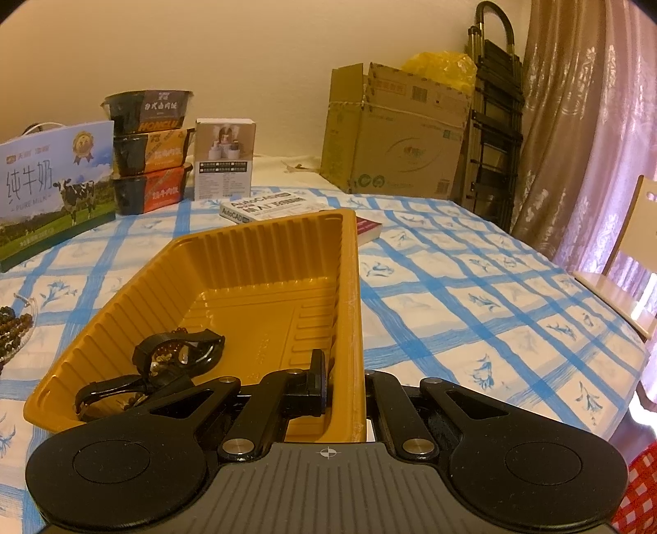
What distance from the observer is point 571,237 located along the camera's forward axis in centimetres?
115.2

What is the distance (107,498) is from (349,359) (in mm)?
84

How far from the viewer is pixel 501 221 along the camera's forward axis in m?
1.621

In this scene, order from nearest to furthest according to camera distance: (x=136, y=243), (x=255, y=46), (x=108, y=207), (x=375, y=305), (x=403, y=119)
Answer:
(x=375, y=305)
(x=136, y=243)
(x=108, y=207)
(x=403, y=119)
(x=255, y=46)

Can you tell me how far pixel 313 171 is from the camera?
1.078m

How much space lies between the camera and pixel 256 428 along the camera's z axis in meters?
0.060

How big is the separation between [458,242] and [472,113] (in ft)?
3.350

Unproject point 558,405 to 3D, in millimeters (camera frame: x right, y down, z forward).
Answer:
(247, 130, 241)

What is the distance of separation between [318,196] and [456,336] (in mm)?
563

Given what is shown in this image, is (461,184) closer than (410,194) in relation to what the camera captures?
No

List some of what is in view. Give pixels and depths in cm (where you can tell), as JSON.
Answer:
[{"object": "beads", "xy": [14, 324]}, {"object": "cardboard box", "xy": [394, 135], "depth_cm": 79.7}, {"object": "chair", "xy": [638, 229]}, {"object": "book", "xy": [263, 205], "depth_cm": 56.9}, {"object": "white box", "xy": [223, 160], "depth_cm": 60.1}, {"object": "yellow tray", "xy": [254, 254], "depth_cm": 31.6}]

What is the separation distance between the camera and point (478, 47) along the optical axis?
1.086 m

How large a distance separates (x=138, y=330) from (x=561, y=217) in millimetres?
1789

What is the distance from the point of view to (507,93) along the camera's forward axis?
1260 mm

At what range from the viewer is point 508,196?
5.027ft

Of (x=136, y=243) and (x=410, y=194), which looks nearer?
(x=136, y=243)

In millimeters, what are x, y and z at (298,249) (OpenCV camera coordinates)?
(-30, -35, 310)

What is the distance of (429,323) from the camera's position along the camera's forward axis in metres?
0.345
